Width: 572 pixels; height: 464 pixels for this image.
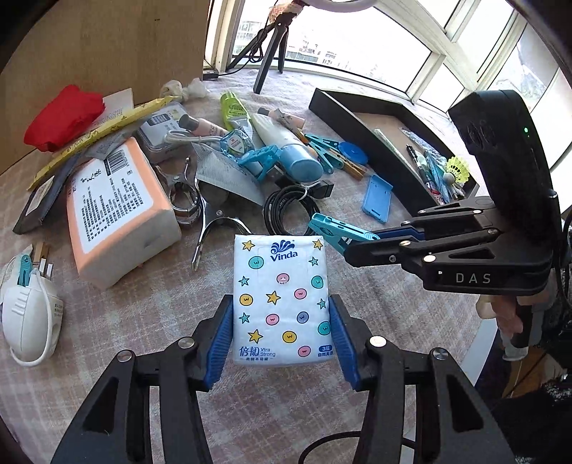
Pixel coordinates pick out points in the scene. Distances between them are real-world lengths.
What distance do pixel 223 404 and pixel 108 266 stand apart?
0.128 metres

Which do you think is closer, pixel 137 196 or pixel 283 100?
pixel 137 196

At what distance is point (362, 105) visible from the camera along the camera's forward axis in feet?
1.303

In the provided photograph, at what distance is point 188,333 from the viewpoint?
0.461ft

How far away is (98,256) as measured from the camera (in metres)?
0.105

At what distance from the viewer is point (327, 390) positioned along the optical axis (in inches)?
5.69

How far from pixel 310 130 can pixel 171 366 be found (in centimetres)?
34.1

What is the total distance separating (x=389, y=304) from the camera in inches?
7.80

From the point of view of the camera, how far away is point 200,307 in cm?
15.3

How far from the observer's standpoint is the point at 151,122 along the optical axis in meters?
0.184

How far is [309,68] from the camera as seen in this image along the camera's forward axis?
1.569 ft

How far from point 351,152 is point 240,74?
12.65 inches

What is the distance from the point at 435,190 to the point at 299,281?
0.351 m

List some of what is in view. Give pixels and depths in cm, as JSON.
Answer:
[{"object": "tissue pack", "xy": [281, 300], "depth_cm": 10.9}]

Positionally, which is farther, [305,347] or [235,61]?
[235,61]

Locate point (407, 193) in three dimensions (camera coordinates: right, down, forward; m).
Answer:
(0.177, -0.069, 0.272)

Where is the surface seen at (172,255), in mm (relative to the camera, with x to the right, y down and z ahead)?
(-90, 11, 164)

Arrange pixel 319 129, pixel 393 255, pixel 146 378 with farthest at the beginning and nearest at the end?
1. pixel 319 129
2. pixel 393 255
3. pixel 146 378
